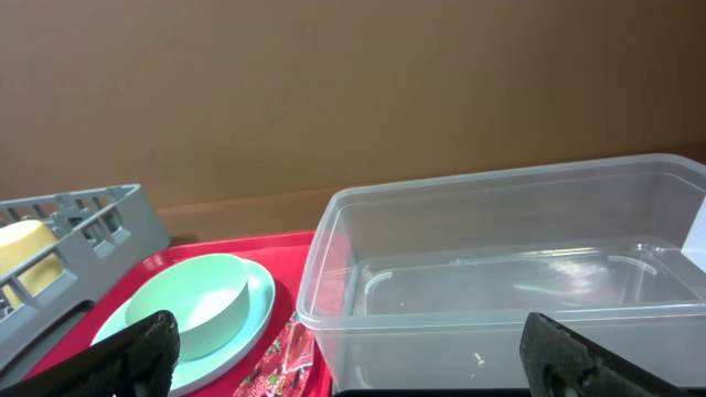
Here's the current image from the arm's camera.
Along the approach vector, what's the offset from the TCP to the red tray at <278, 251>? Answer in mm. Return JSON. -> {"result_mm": 326}
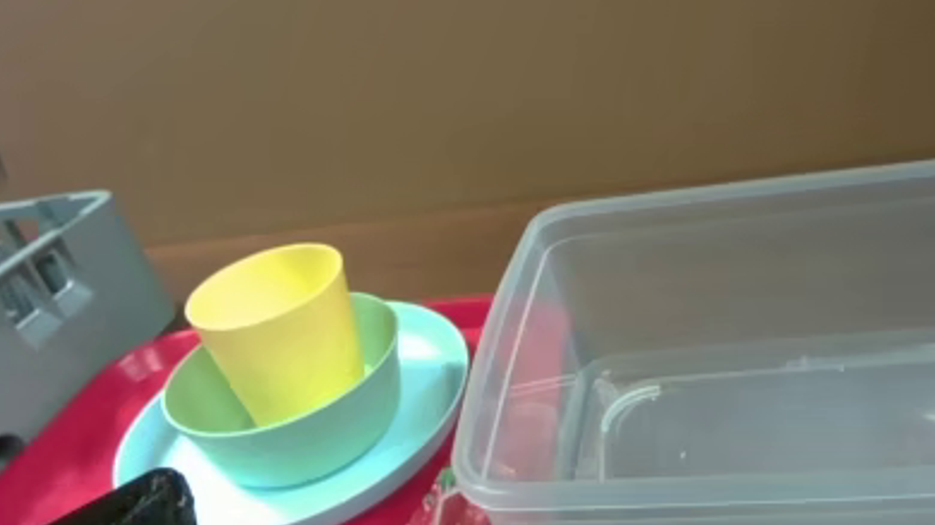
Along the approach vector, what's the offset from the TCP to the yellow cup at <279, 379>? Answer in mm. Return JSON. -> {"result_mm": 223}
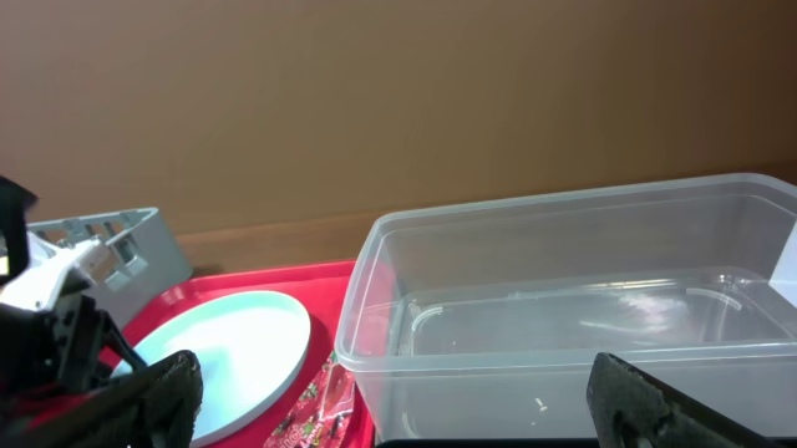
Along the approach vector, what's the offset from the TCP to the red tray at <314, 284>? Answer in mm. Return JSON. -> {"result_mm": 325}
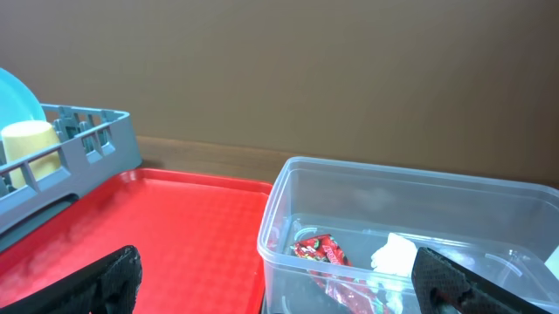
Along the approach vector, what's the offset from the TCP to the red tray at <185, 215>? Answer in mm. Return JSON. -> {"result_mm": 266}
